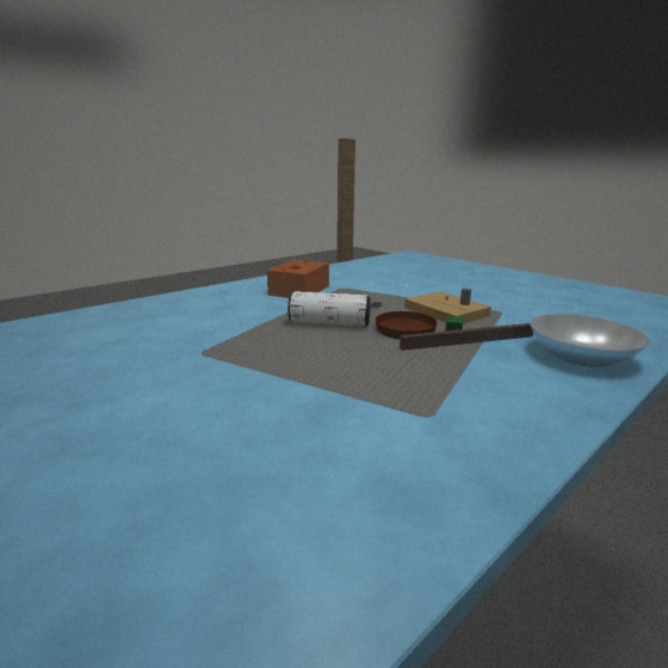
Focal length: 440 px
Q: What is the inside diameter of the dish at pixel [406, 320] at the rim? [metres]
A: 0.098
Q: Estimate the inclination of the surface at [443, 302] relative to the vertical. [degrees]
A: 89
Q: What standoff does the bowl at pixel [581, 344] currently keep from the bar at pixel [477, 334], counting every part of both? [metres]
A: 0.019
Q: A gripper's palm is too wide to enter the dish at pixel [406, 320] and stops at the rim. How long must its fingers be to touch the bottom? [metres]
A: 0.012
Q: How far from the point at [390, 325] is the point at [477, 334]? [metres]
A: 0.141
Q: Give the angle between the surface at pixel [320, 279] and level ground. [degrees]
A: 90
